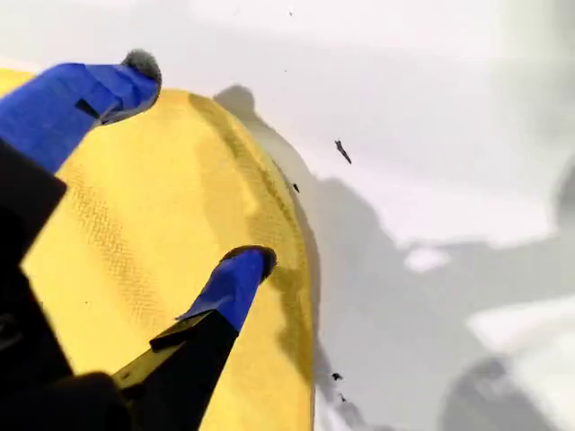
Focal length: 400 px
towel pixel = (136,233)
